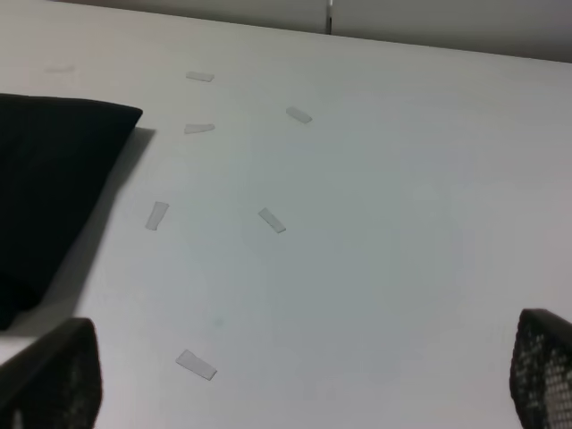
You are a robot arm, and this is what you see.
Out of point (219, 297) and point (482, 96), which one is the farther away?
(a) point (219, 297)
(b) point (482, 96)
b
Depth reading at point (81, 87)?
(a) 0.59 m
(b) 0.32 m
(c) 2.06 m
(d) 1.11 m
a
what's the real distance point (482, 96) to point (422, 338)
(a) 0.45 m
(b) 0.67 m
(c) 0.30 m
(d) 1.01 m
c
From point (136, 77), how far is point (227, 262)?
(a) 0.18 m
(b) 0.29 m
b
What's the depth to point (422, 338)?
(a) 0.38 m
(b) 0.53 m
a
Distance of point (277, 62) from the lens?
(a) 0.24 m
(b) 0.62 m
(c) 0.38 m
b
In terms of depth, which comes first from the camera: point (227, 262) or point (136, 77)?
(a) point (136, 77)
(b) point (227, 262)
b
